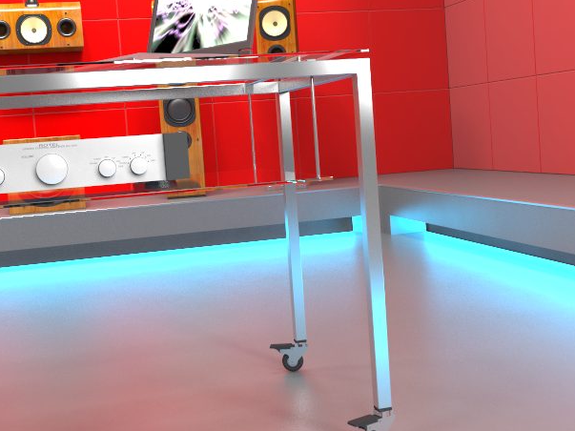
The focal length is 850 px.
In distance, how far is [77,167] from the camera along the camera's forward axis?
135 cm

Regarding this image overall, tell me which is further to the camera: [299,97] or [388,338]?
[299,97]

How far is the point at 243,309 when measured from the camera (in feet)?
8.95

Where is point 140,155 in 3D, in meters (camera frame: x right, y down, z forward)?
(-0.24, -0.10, 1.37)

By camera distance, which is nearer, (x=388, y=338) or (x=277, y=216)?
(x=388, y=338)

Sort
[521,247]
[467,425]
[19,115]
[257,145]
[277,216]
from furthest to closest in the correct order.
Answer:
[257,145]
[19,115]
[277,216]
[521,247]
[467,425]

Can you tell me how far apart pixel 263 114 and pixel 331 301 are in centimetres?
239

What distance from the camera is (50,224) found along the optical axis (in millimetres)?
3934

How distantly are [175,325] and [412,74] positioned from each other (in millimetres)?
3086

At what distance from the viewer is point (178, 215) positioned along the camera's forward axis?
161 inches

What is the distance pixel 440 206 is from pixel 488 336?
5.05 ft

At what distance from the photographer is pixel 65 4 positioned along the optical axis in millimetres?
4435

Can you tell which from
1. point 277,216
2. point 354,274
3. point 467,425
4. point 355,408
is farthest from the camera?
point 277,216

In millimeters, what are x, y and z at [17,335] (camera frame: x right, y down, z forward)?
(-820, 363, 2585)

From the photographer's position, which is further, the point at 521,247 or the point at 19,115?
the point at 19,115

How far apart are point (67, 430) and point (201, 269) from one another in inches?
75.4

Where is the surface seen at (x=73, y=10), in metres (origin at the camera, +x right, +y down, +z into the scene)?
(-1.13, -1.08, 4.42)

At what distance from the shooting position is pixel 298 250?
6.42 ft

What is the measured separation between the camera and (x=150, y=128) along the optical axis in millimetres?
4798

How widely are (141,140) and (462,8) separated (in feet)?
13.1

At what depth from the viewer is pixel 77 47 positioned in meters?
4.47

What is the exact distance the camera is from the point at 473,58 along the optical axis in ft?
16.1

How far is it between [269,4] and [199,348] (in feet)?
8.40
